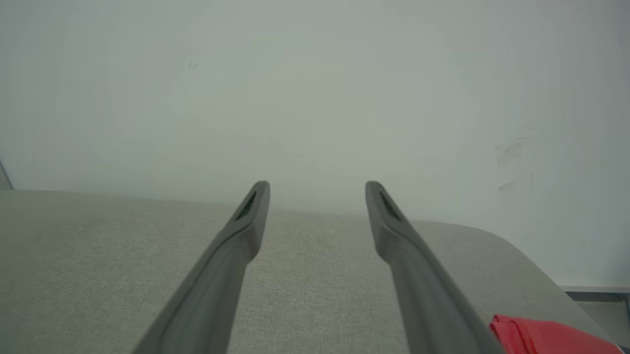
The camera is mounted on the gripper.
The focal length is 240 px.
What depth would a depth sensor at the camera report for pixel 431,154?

Maybe 56.4 centimetres.

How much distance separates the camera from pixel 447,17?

It's about 47.0 centimetres away.

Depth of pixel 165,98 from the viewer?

It's 56.4 centimetres away.

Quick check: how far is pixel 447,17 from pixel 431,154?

~28.2 centimetres

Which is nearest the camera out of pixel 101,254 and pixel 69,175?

Pixel 101,254, it seems.

